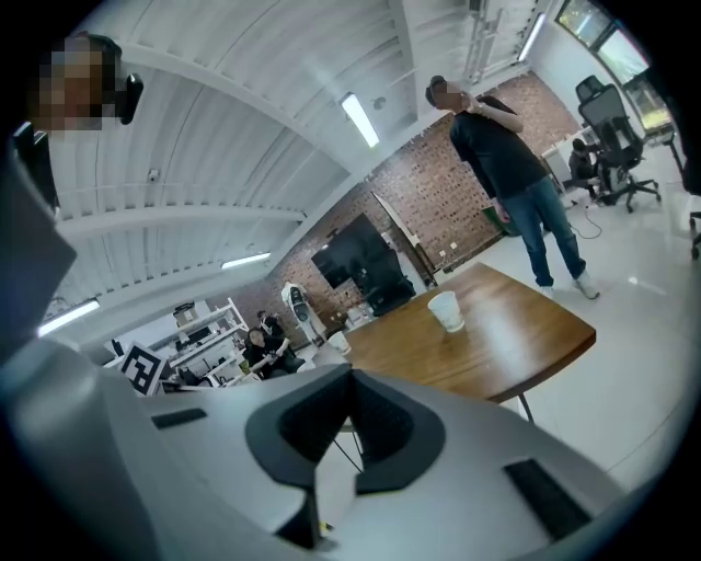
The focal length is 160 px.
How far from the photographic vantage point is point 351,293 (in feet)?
10.604

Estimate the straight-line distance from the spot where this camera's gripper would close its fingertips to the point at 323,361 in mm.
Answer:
746

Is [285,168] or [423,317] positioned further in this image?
[285,168]

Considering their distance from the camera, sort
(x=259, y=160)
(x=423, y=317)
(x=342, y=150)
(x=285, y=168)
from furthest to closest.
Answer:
(x=342, y=150)
(x=285, y=168)
(x=259, y=160)
(x=423, y=317)

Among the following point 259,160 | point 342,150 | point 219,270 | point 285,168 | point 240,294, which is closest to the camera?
point 259,160

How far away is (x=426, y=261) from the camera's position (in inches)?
113.44

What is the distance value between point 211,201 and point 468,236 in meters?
4.021

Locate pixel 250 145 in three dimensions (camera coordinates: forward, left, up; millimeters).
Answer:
(1416, 1118, 1514)

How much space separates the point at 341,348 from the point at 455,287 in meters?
0.525

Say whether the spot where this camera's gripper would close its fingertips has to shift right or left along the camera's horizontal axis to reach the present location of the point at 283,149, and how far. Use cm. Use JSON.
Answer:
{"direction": "left", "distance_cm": 85.5}

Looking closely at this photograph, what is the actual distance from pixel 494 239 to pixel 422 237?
1313mm

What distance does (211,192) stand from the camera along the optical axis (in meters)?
1.612

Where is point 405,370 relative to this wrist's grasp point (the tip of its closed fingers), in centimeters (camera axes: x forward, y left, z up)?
(25.6, -14.6, -17.3)

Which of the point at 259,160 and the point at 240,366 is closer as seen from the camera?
the point at 259,160

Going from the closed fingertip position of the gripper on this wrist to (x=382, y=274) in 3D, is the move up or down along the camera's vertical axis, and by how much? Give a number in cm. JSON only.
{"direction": "up", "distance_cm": 10.5}

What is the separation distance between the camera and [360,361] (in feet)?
1.789

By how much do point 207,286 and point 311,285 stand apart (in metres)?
2.392

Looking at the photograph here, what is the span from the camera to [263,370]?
6.071ft

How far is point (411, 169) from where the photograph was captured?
2.595m

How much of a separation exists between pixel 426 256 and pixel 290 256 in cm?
311.4

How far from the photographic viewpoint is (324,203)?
11.011 ft

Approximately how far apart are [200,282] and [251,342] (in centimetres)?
230.1

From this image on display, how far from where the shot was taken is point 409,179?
2.655 metres

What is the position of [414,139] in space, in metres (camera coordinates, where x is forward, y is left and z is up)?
(2.426, -1.221, 2.571)

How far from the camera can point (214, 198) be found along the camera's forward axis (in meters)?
1.723

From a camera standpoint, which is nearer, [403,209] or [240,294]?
[403,209]

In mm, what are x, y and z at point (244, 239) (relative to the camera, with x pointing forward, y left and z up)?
(3097, 2173, 813)
